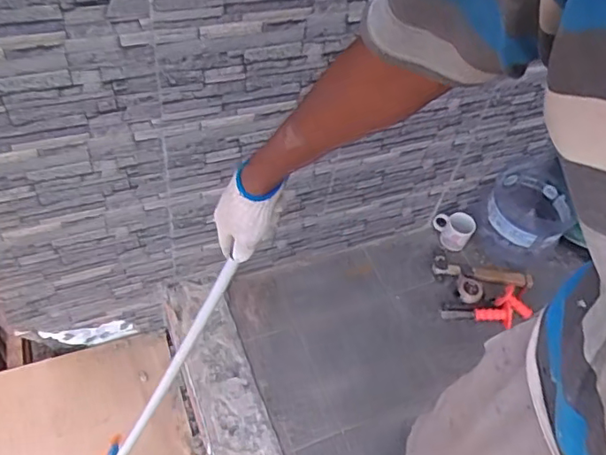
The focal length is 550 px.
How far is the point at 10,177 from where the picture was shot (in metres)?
0.907

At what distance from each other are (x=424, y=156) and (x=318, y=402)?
665 mm

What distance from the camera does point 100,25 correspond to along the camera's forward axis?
2.524 ft

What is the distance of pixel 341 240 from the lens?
154.3cm

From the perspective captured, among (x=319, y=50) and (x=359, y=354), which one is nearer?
(x=319, y=50)

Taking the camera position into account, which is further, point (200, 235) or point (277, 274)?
point (277, 274)

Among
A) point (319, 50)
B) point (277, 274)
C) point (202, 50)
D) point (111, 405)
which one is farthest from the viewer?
point (277, 274)

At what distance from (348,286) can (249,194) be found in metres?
0.965

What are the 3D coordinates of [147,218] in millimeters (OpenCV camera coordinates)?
(-320, -19, 1131)

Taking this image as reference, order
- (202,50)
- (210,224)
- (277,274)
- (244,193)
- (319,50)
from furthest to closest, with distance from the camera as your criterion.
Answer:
1. (277,274)
2. (210,224)
3. (319,50)
4. (202,50)
5. (244,193)

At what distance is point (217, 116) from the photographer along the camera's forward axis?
3.299 feet

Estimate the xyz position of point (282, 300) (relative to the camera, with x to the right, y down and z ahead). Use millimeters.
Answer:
(-54, 194, 1460)

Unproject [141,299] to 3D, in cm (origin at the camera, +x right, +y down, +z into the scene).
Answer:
(-39.3, 17.6, 134.3)

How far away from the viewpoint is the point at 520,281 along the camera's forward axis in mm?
1577

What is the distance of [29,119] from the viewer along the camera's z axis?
83.5 centimetres

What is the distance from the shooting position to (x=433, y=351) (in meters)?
1.429

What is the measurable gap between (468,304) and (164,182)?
91.1cm

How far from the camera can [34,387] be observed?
4.279 feet

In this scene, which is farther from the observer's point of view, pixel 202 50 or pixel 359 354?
pixel 359 354

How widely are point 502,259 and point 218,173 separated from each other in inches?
37.19

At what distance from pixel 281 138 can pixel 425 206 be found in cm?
110.3

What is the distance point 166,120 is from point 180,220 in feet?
0.917

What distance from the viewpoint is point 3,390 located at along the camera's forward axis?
127.8 centimetres
